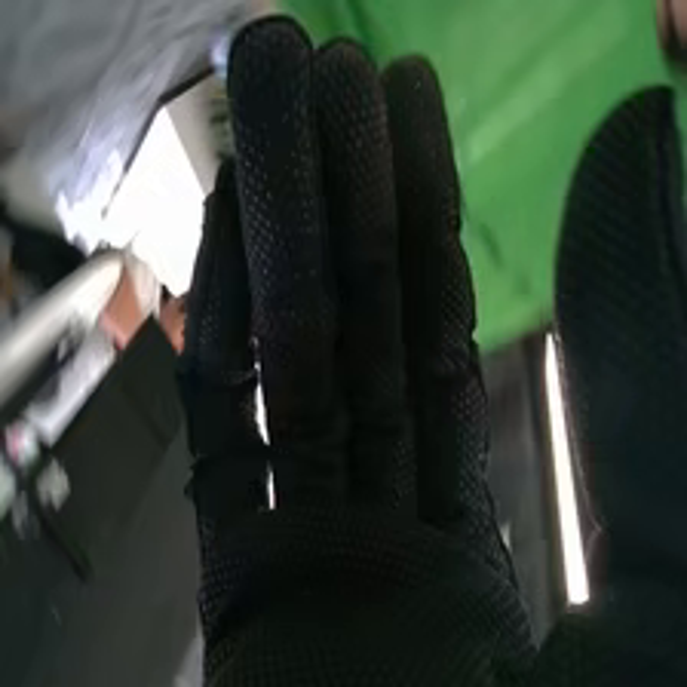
real distance pixel x=538, y=427 to pixel x=559, y=553 (m)	0.6
depth order pixel x=507, y=127 vs pixel x=559, y=553 - farther	pixel x=559, y=553
estimated depth of pixel x=565, y=56 (m)	1.2
further back: pixel x=565, y=486 or pixel x=538, y=427	pixel x=538, y=427
pixel x=495, y=381 observed depth (m)	2.7
